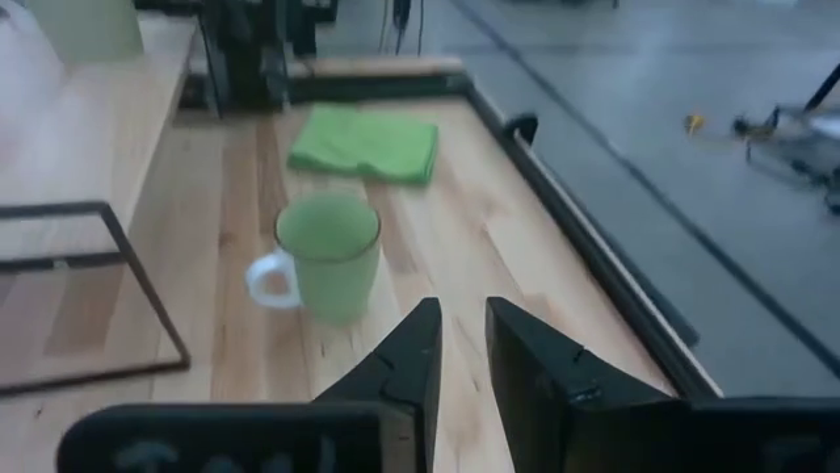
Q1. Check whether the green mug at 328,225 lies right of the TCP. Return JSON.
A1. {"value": false}

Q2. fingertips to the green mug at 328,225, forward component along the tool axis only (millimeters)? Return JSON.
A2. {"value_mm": 281}

